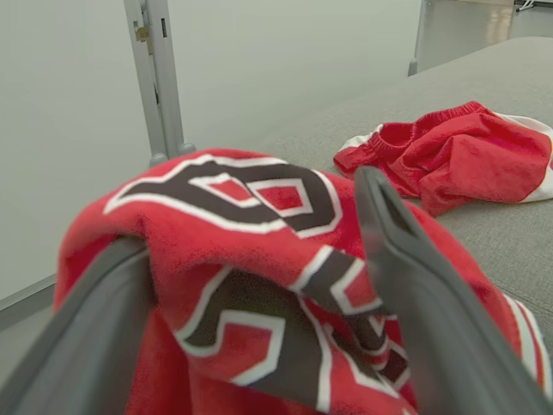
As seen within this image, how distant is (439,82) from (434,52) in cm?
201.3

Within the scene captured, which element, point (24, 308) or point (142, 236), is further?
point (24, 308)

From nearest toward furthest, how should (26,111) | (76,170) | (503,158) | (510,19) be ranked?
(503,158) → (26,111) → (76,170) → (510,19)

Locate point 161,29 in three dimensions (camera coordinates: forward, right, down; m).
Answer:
(0.723, -0.207, -0.321)

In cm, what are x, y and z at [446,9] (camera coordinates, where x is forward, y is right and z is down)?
(361.4, 151.6, -176.4)

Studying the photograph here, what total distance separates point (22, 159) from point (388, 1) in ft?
3.353

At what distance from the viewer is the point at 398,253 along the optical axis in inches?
3.22

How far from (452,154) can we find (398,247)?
0.394 meters

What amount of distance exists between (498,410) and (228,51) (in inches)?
34.14

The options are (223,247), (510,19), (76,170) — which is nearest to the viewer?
(223,247)

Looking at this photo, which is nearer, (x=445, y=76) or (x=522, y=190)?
(x=522, y=190)

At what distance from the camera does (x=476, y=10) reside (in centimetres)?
349.6

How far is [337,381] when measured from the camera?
0.298 ft

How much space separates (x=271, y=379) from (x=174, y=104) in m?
0.776

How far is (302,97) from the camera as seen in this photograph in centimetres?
105.7

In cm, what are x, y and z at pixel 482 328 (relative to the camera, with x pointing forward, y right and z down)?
(6.8, 3.2, 1.9)

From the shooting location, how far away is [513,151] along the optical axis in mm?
446

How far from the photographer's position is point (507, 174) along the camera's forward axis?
438mm

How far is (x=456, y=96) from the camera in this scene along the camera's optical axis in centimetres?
69.2

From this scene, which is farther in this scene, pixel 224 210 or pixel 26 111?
pixel 26 111

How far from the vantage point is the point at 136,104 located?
0.748 metres

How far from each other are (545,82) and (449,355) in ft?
2.797

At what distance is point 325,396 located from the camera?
0.090 meters
